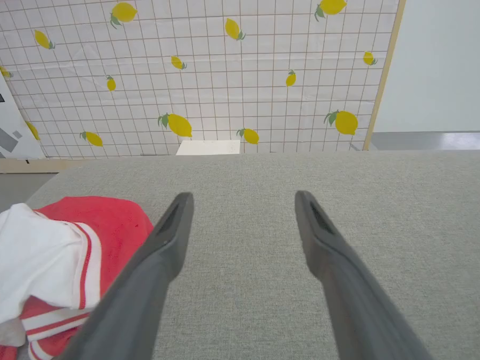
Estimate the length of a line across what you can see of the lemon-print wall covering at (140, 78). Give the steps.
Real size ≈ 123.7 cm
Edge pixels: (5, 78), (380, 78)
Size in the image = 380 - 5 = 375 px
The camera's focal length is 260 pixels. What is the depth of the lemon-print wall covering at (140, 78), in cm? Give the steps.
Depth = focal length × real size / size in the image = 260 × 123.7 / 375 = 85.8 cm
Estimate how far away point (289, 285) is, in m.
0.229
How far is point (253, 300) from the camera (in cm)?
22.0
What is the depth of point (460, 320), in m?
0.196
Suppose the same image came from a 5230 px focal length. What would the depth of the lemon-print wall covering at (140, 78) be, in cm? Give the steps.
Depth = focal length × real size / size in the image = 5230 × 123.7 / 375 = 1725.2 cm
